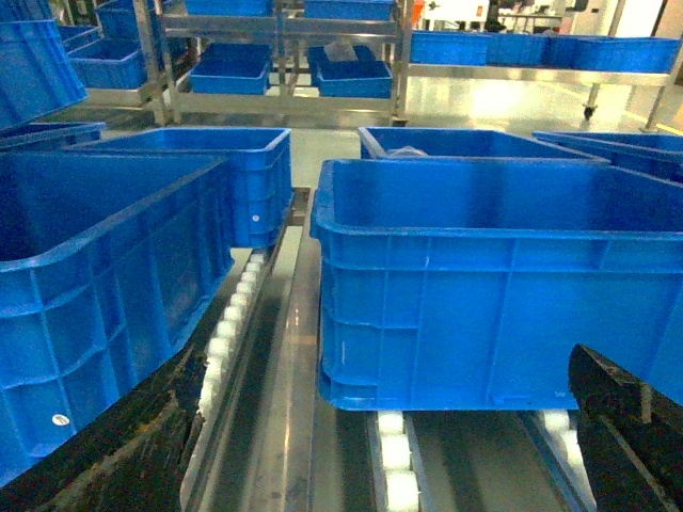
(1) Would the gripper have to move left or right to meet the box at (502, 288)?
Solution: right
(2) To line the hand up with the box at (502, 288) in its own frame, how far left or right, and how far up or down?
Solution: right 4.0 inches, down 4.1 inches
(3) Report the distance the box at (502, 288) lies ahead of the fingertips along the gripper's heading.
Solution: 7.3 inches
